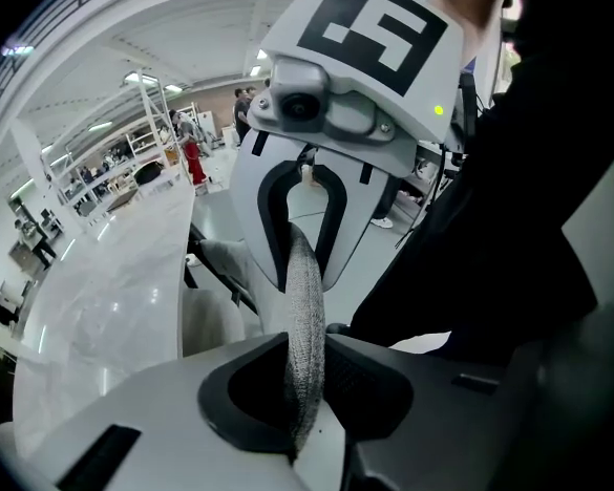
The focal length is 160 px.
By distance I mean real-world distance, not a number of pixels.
The segment joining pixel (180, 263) and pixel (163, 259) has a length of 0.04 m.
The segment joining pixel (171, 324) and pixel (163, 204) has a length of 0.33 m.
The segment joining pixel (204, 273) and pixel (356, 304) has a length of 1.09 m.
Seen from the camera, pixel (163, 204) lies at a depth of 0.30 m.
